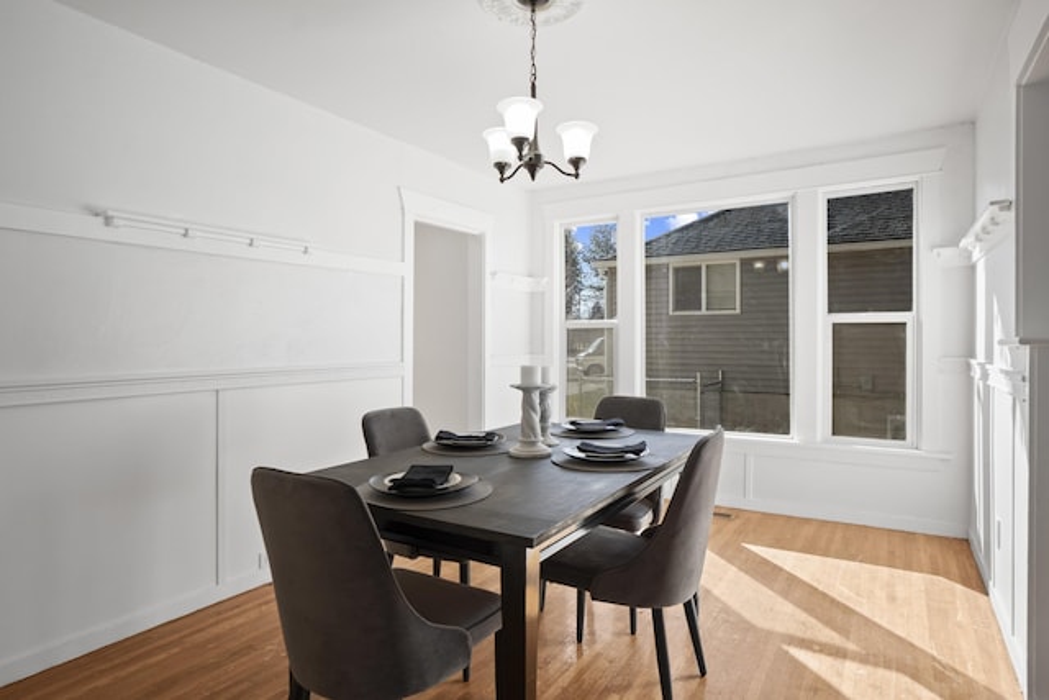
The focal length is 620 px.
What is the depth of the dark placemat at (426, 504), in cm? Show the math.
Edges: (361, 496), (493, 491)
Real span ≈ 38.0 cm
Apparent span = sqrt((493 - 361)^2 + (496 - 491)^2) = 132 px
Distance from the camera = focal length * real span / apparent span = 620 * 38.0 / 132 = 178.5 cm
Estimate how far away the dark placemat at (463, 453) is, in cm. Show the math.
Edges: (422, 448), (508, 448)
Real span ≈ 35.6 cm
Apparent span = 508 - 422 = 86 px
Distance from the camera = focal length * real span / apparent span = 620 * 35.6 / 86 = 256.7 cm
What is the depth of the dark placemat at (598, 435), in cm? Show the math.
Edges: (551, 432), (635, 433)
Real span ≈ 38.8 cm
Apparent span = sqrt((635 - 551)^2 + (433 - 432)^2) = 84 px
Distance from the camera = focal length * real span / apparent span = 620 * 38.8 / 84 = 286.4 cm
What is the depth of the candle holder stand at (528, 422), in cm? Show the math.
Edges: (533, 384), (529, 459)
Real span ≈ 29.7 cm
Apparent span = sqrt((533 - 529)^2 + (459 - 384)^2) = 75 px
Distance from the camera = focal length * real span / apparent span = 620 * 29.7 / 75 = 245.5 cm
